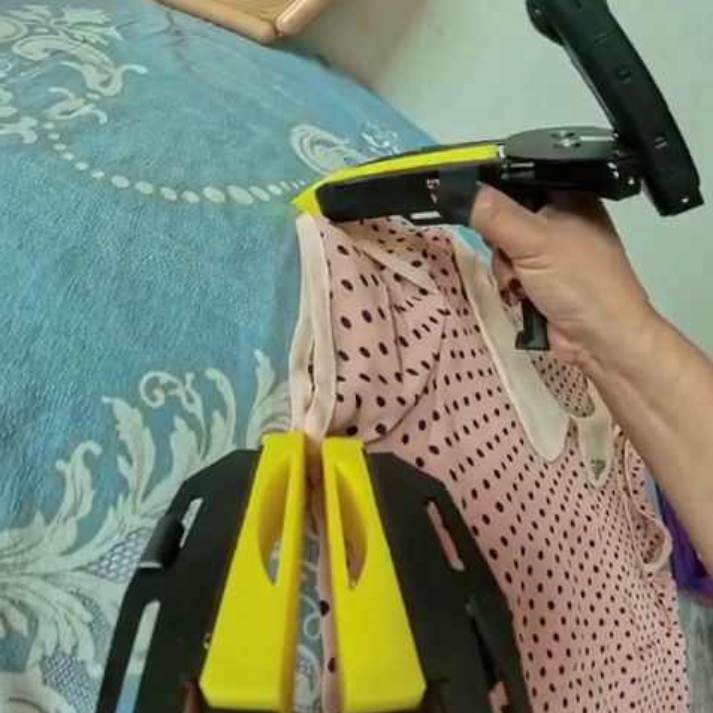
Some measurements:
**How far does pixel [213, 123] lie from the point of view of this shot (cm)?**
30.5 cm from the camera.

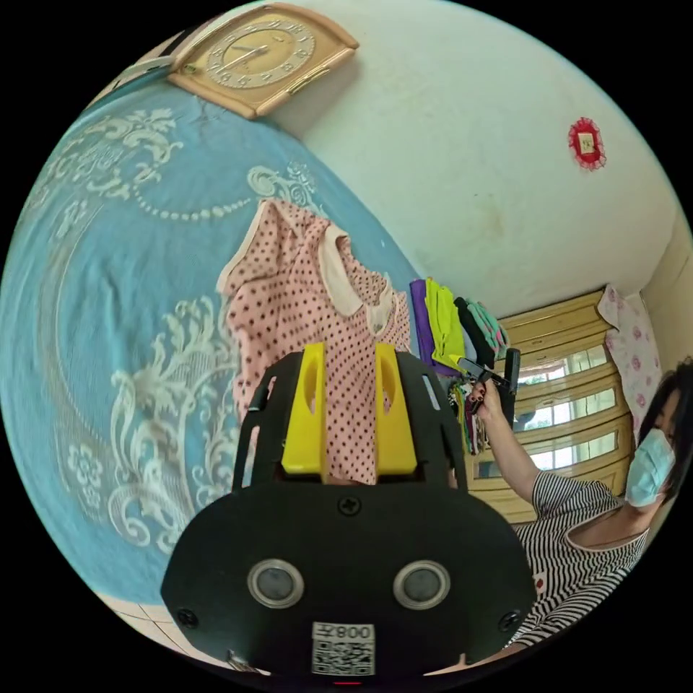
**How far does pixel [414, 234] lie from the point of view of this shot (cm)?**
80.3 cm from the camera.

